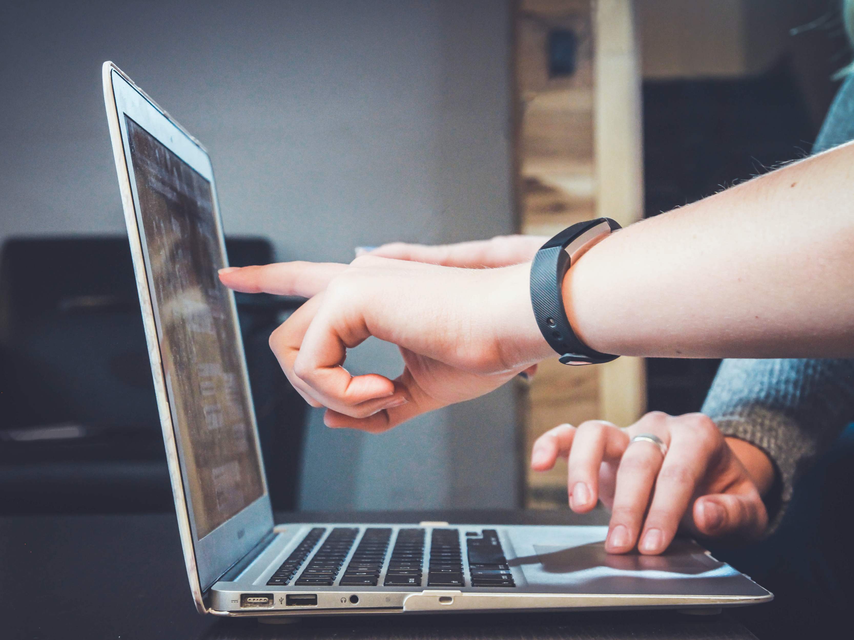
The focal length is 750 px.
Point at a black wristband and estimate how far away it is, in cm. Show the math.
Position in the image: (553, 286)
Edge pixels: (560, 361), (569, 228)
Size in pixels = √((569 − 560)² + (361 − 228)²) = 133 px
Real size ≈ 5.0 cm
Depth = focal length × real size / size in pixels = 750 × 5.0 / 133 = 28.2 cm
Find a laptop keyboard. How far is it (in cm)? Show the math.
Position in the image: (399, 561)
Edge pixels: (272, 574), (506, 559)
Size in pixels = √((506 − 272)² + (574 − 559)²) = 234 px
Real size ≈ 9.5 cm
Depth = focal length × real size / size in pixels = 750 × 9.5 / 234 = 30.4 cm
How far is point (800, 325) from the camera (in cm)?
24.0
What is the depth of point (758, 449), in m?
0.404
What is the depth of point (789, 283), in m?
0.235
